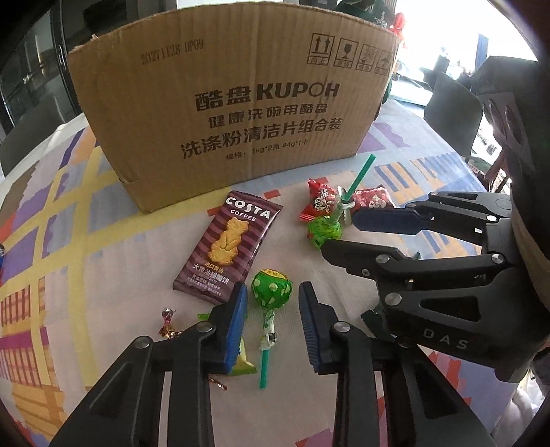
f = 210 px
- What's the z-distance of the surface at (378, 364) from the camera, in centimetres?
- 6.2 centimetres
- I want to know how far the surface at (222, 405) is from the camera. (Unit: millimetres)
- 97 millimetres
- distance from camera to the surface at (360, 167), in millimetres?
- 209 millimetres
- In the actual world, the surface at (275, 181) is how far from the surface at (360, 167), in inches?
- 3.9 inches
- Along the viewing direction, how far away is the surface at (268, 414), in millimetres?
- 96 millimetres
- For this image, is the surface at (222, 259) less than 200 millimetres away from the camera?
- Yes
